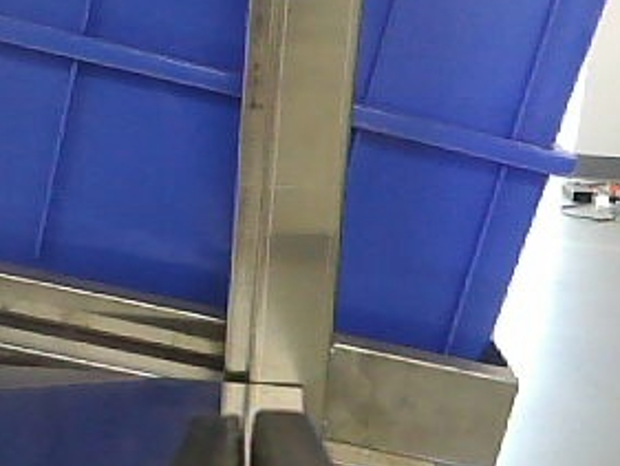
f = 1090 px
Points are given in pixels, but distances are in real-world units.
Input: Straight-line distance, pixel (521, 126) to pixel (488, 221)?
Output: approx 68 millimetres
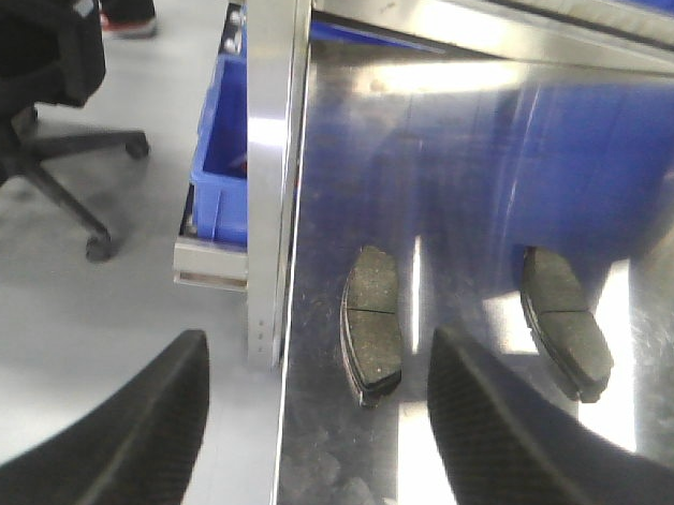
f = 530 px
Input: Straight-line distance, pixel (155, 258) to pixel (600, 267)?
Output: approx 1126 millimetres
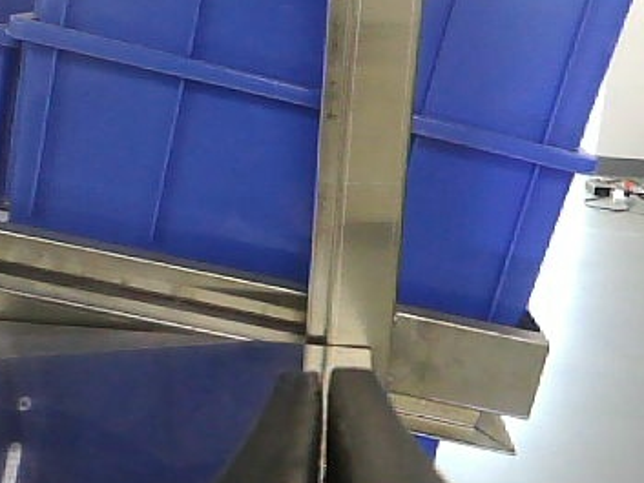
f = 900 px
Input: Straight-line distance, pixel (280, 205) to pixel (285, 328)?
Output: approx 108 millimetres
